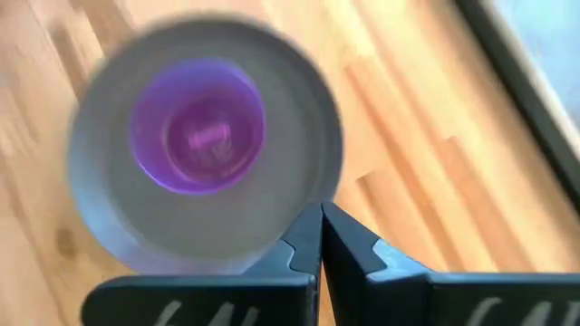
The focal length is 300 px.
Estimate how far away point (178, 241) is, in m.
0.291
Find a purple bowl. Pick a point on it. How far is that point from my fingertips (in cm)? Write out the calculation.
Where the fingertips would meet: at (323, 214), depth ≈ 10.9 cm
Purple bowl: at (198, 120), depth ≈ 30.5 cm
Forward = object depth − fingertip depth = 30.5 − 10.9 = 19.6 cm
Right of the fingertips ≈ -11.1 cm
Down from the fingertips ≈ -6.3 cm
Distance = √(forward² + right² + down²) = √(19.6² + (-11.1)² + (-6.3)²) = 23.4 cm
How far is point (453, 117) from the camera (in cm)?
31.1
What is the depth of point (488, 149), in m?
0.308
